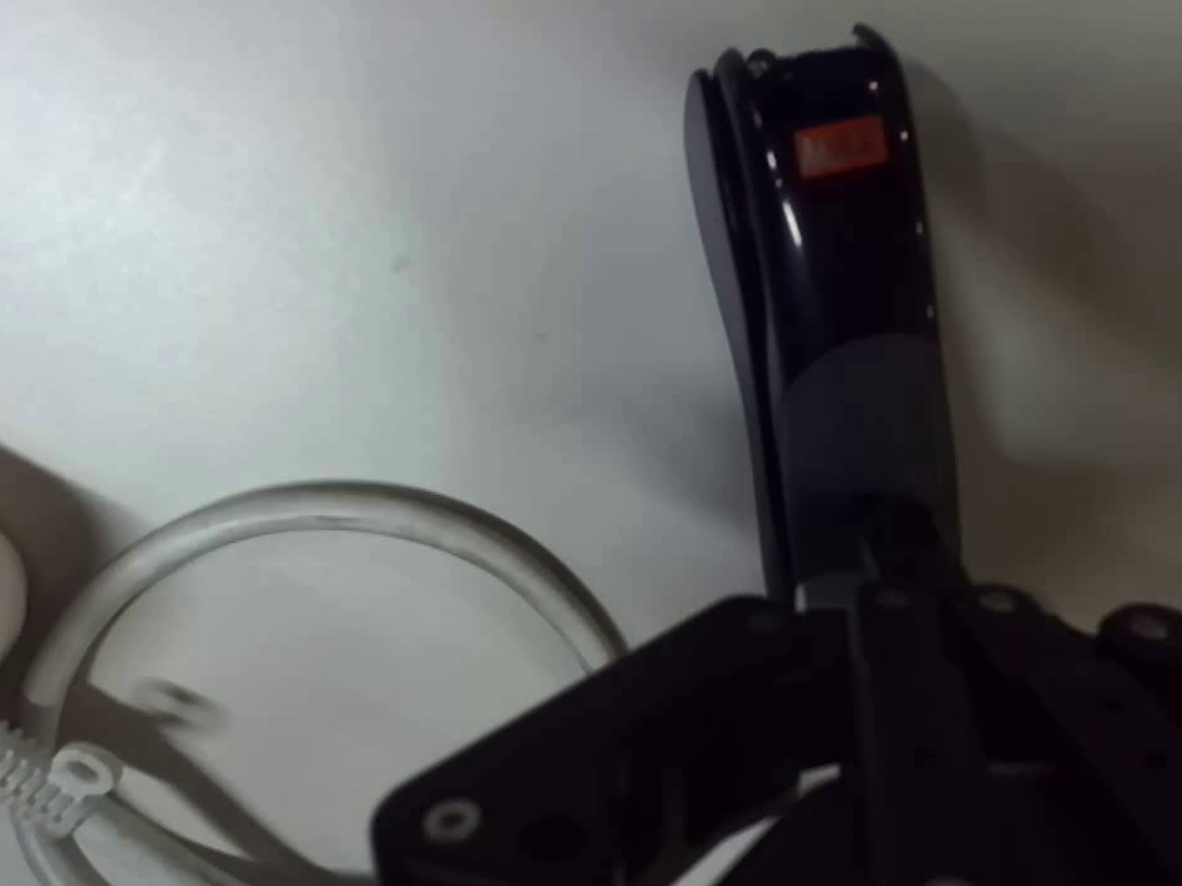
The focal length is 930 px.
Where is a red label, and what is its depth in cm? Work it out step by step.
Pixel: (843, 149)
Edge pixels: (797, 156), (886, 138)
Size in the image = sqrt((886 - 797)**2 + (156 - 138)**2) = 91 px
Real size ~ 1.6 cm
Distance = focal length * real size / size in the image = 930 * 1.6 / 91 = 16.4 cm
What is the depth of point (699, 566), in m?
0.216
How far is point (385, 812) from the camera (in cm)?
8.6
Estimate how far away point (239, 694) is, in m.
0.205
